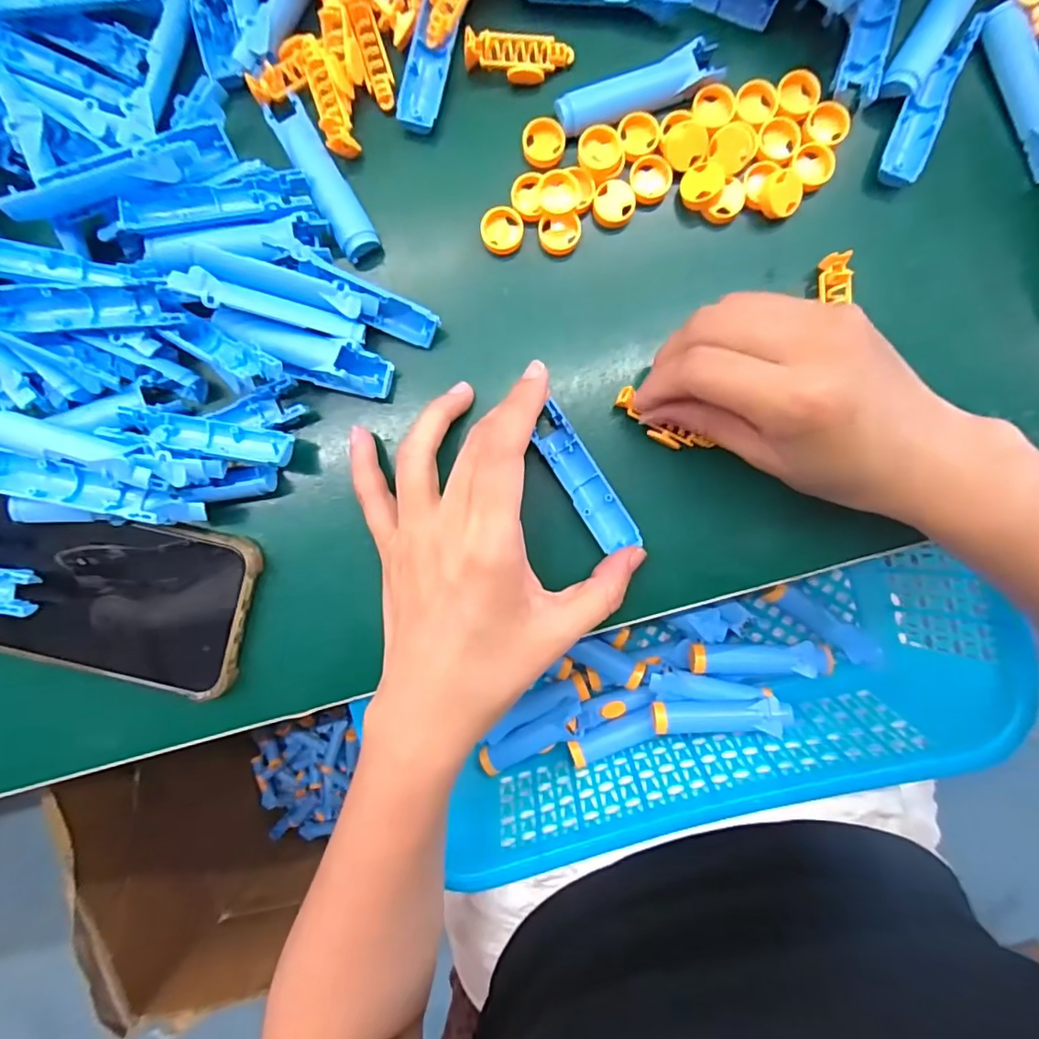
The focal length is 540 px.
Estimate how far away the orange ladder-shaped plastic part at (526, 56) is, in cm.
24.8
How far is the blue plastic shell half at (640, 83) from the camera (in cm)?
24.5
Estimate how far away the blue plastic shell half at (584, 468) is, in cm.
24.8
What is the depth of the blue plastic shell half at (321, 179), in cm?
24.9
